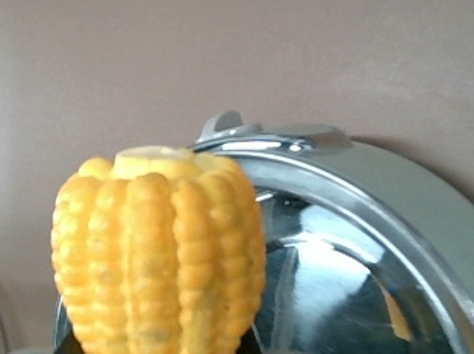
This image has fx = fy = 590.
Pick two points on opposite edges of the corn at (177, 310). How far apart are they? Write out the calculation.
Actual span ≈ 4.1 cm
Opposite edges: (67, 310), (256, 310)
Apparent span = 256 − 67 = 189 px
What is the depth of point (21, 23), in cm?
56.5
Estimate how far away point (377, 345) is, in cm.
31.4
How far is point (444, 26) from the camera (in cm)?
35.5
